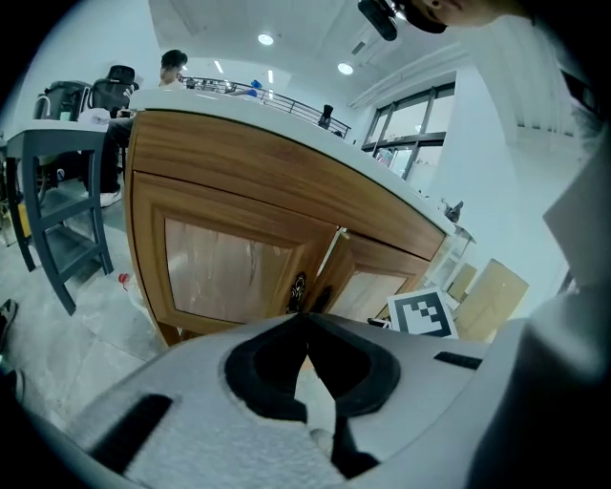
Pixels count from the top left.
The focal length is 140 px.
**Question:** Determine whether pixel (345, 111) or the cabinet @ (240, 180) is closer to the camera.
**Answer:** The cabinet @ (240, 180)

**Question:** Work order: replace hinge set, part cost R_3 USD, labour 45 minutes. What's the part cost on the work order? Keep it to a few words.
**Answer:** R_3 USD

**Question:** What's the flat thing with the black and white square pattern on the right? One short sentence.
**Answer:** It's a printed fiducial marker.

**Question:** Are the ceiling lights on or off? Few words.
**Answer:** They're on.

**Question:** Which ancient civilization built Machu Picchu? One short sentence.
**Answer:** Machu Picchu was built by the Inca.

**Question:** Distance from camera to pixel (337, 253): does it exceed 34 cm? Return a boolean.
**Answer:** False

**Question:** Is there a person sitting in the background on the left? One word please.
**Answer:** Yes

